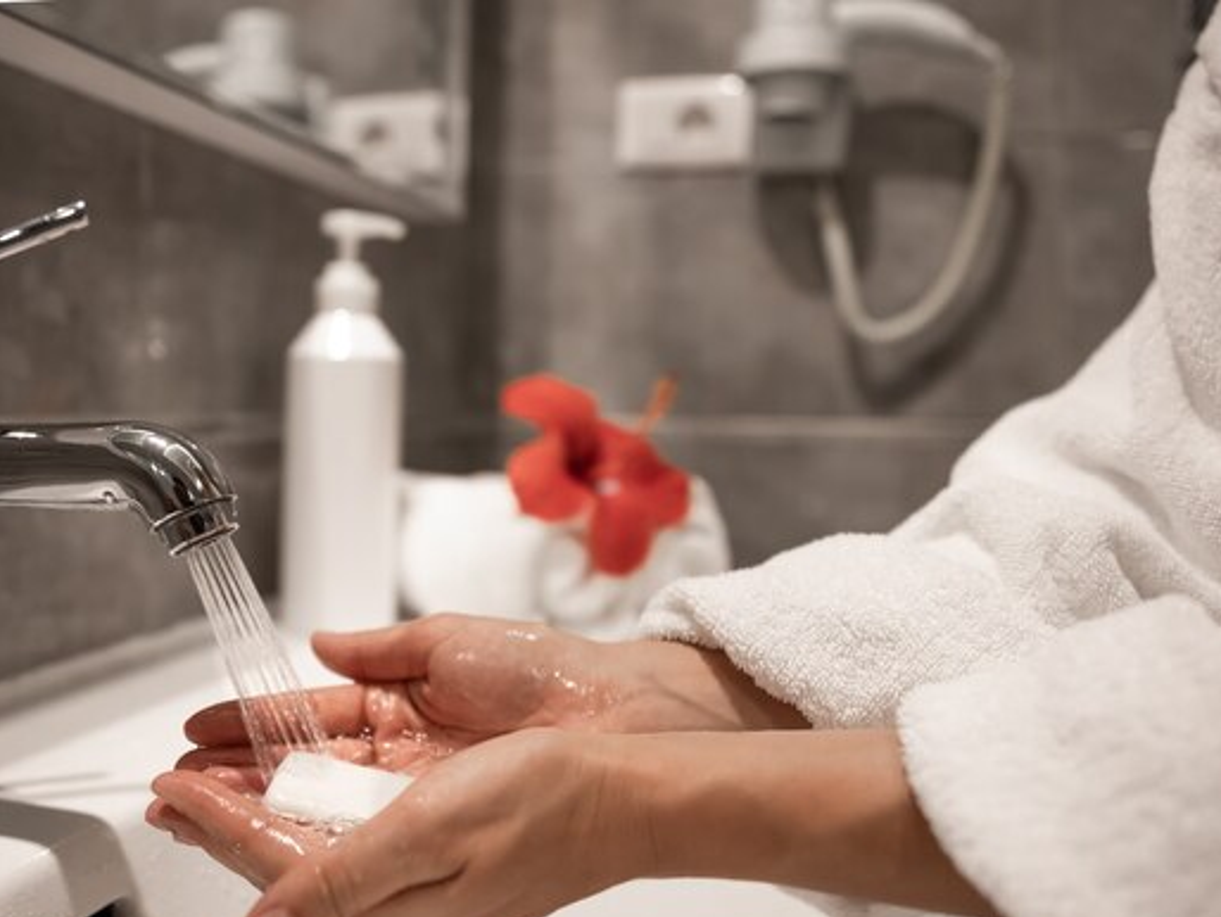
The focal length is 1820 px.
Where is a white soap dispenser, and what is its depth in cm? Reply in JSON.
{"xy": [343, 447], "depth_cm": 94.6}
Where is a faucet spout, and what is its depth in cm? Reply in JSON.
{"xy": [81, 476], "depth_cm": 58.9}
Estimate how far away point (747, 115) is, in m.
1.27
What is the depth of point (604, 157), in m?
1.32
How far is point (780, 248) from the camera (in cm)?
127.9
